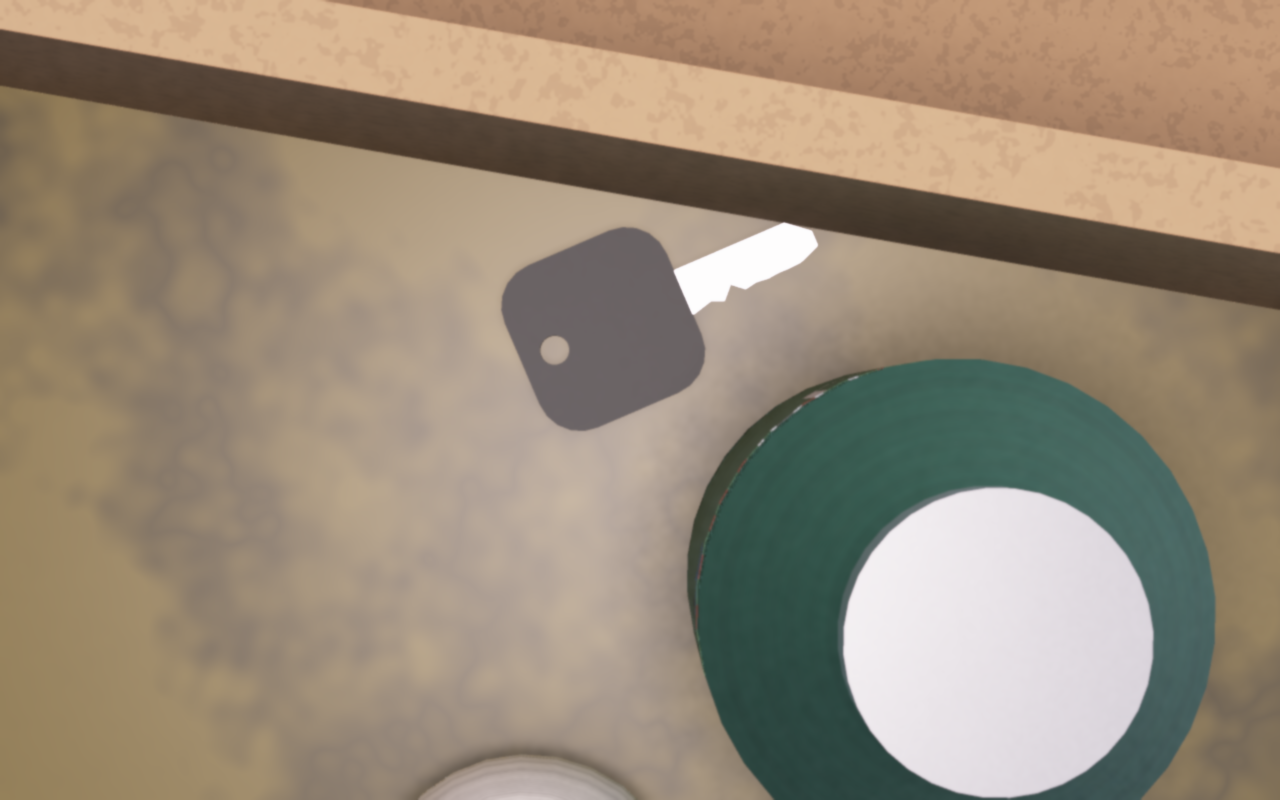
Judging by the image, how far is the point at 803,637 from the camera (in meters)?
0.44

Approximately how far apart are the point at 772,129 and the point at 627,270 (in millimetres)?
119

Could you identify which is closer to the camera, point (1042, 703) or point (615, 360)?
point (1042, 703)

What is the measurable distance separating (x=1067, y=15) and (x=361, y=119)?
116mm

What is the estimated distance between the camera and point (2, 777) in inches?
22.84

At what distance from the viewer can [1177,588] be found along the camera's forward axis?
1.467 feet

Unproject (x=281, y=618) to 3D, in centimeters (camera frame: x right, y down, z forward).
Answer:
(-5.0, 3.0, 58.0)

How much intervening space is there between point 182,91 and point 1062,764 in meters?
0.17

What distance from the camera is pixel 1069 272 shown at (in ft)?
1.90

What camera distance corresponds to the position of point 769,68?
0.58 meters

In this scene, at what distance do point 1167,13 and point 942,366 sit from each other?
13.6 cm

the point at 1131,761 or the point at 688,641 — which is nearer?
the point at 1131,761

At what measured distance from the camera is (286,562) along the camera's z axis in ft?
1.90

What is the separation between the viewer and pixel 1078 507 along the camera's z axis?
1.419 ft

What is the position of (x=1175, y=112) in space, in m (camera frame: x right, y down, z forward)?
(0.074, -0.040, 0.577)

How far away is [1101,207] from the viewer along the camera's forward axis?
1.510ft

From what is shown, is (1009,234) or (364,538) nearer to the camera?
(1009,234)

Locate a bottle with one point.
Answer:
[950, 592]
